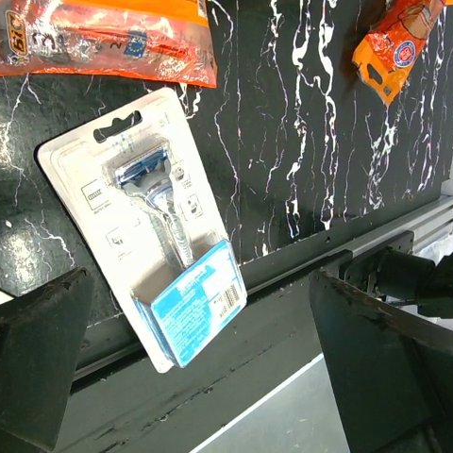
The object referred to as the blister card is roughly 18.6 cm long.
